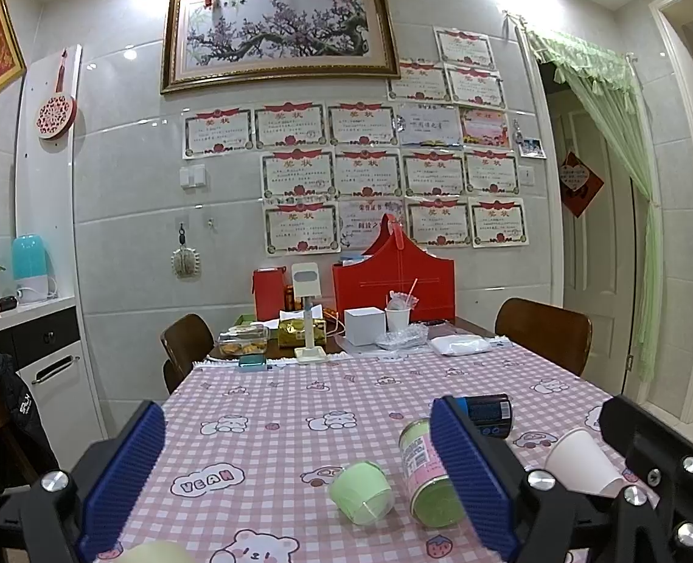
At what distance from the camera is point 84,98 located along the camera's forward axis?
120.4cm

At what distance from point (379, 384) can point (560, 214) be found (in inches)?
52.65

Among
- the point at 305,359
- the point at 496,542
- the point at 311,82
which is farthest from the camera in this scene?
the point at 311,82

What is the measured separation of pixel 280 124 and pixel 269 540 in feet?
4.464

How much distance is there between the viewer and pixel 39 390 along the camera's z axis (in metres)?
0.935

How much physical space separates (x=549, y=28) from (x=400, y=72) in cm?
99.4

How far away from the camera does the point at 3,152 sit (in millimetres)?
1066

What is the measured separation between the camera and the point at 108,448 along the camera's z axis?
0.245ft

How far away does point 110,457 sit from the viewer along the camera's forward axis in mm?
72

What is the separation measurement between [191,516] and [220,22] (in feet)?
5.511

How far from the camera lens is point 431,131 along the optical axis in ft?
4.636

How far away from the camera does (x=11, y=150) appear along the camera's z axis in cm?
111.3

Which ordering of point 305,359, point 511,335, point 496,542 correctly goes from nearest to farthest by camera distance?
1. point 496,542
2. point 305,359
3. point 511,335

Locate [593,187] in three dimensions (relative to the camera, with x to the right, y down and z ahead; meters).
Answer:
(1.595, -0.609, 1.964)

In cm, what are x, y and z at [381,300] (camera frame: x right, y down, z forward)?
(11.5, 6.2, 123.8)

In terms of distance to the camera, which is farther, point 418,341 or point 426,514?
point 418,341

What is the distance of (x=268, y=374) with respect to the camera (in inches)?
31.44

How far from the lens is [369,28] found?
52.15 inches

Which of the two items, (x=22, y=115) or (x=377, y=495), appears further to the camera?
(x=22, y=115)

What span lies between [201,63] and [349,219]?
887 millimetres

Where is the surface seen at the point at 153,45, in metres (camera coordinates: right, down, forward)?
(-0.788, -1.049, 1.227)

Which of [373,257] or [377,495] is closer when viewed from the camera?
[377,495]

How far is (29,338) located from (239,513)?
1.141 meters
